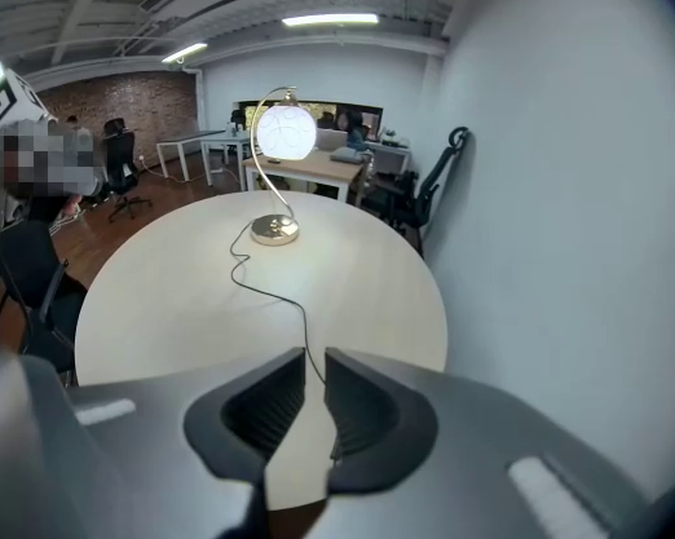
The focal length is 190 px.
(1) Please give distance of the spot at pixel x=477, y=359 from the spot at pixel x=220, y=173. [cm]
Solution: About 431.3cm
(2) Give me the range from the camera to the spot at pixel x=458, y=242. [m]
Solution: About 1.098m
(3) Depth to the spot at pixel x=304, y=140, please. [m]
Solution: About 0.361m
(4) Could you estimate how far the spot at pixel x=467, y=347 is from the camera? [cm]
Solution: About 73.3cm
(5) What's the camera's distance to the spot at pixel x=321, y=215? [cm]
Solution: About 70.7cm
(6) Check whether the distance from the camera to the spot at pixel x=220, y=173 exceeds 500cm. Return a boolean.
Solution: False
